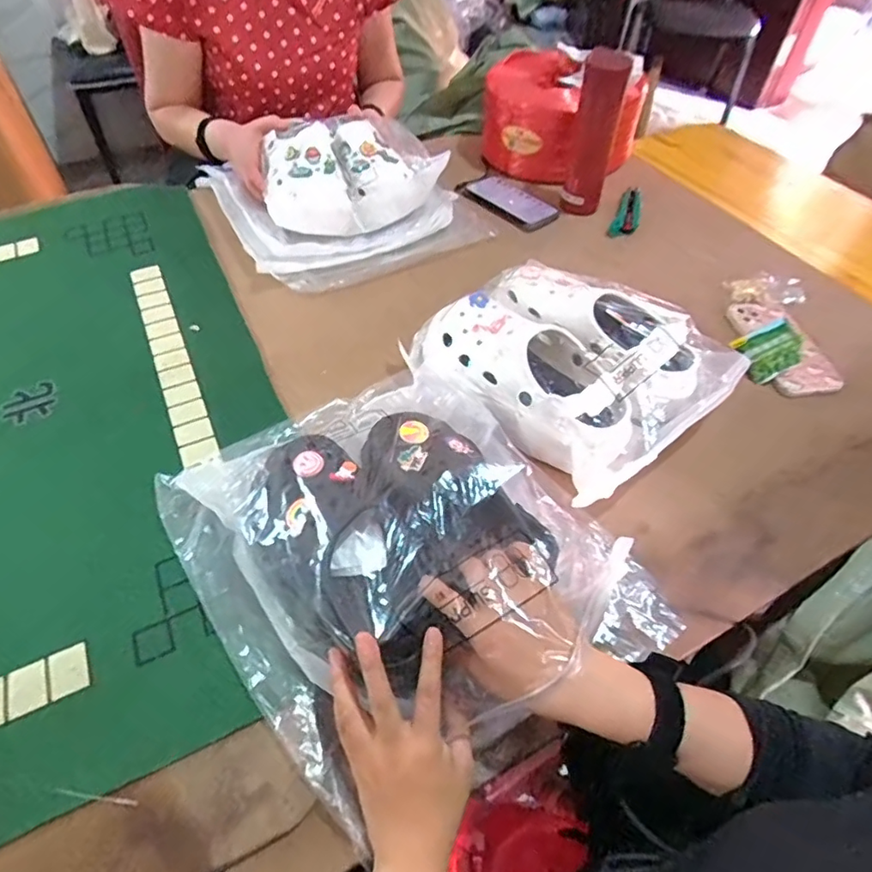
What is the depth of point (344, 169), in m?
0.822
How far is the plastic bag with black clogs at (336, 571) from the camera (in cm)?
50.2
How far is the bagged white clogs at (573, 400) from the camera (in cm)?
63.6
